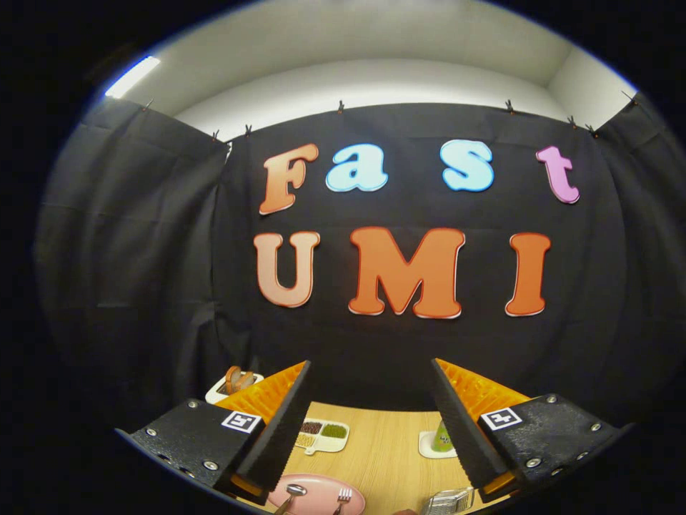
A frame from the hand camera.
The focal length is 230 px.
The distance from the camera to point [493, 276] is 60.4 centimeters.
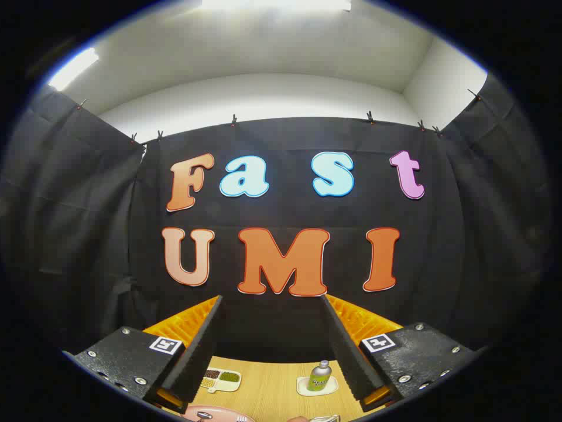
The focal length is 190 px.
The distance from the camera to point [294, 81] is 111.9 centimeters.
